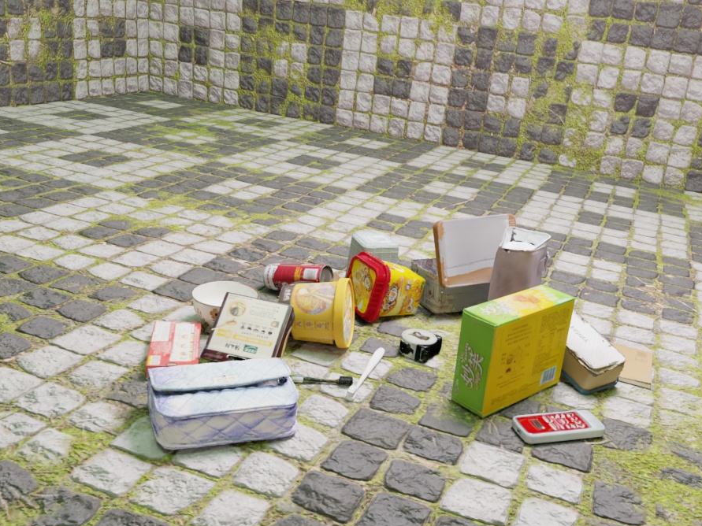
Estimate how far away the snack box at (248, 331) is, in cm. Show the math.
Opposite edges: (201, 357), (291, 306)
True size ≈ 16.3 cm
Size in the image = sqrt((291 - 201)^2 + (357 - 306)^2) = 103 px
Focal length ≈ 720 px
Depth = focal length * true size / size in the image = 720 * 16.3 / 103 = 113.9 cm
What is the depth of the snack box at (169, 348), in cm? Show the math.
Opposite edges: (146, 376), (200, 324)
True size ≈ 11.8 cm
Size in the image = sqrt((200 - 146)^2 + (376 - 324)^2) = 75 px
Depth = focal length * true size / size in the image = 720 * 11.8 / 75 = 113.3 cm
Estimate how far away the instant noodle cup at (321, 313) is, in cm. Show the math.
Opposite edges: (279, 299), (354, 299)
True size ≈ 12.7 cm
Size in the image = 354 - 279 = 75 px
Depth = focal length * true size / size in the image = 720 * 12.7 / 75 = 121.9 cm
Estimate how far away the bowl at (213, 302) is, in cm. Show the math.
Opposite edges: (202, 322), (253, 288)
True size ≈ 10.7 cm
Size in the image = sqrt((253 - 202)^2 + (322 - 288)^2) = 61 px
Depth = focal length * true size / size in the image = 720 * 10.7 / 61 = 126.3 cm
